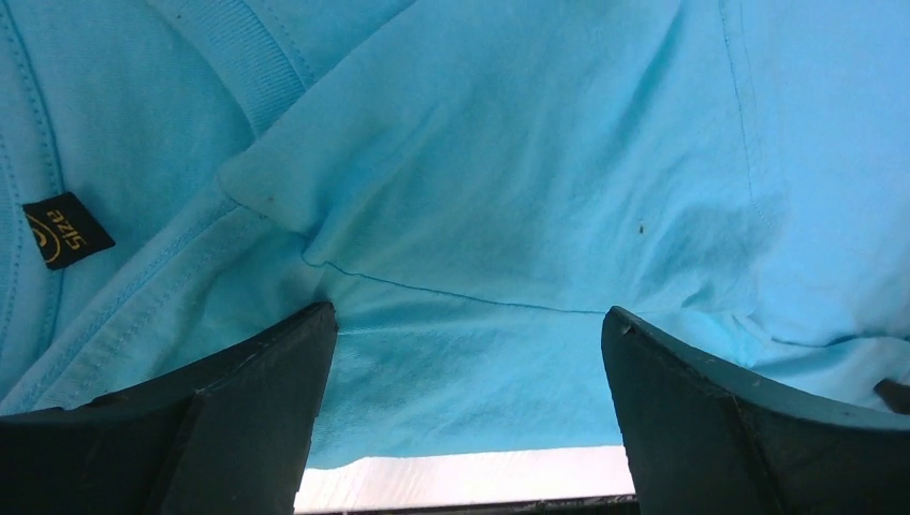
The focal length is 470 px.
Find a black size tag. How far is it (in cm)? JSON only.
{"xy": [65, 230], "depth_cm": 11.3}
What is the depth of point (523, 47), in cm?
14.1
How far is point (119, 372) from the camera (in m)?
0.127
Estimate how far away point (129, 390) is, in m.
0.083
